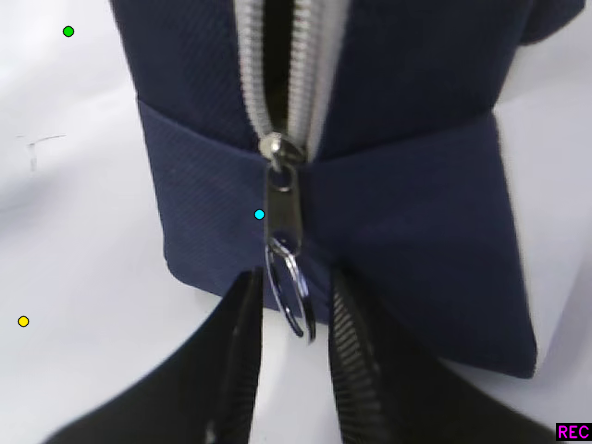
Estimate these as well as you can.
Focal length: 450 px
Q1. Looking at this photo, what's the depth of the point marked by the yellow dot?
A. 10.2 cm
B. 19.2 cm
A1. B

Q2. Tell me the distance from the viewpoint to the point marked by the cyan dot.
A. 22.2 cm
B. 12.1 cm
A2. B

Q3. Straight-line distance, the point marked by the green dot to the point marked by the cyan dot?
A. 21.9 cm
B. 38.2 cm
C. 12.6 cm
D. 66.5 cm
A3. B

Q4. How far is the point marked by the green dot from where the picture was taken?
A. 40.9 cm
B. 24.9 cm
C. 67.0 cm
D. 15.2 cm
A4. A

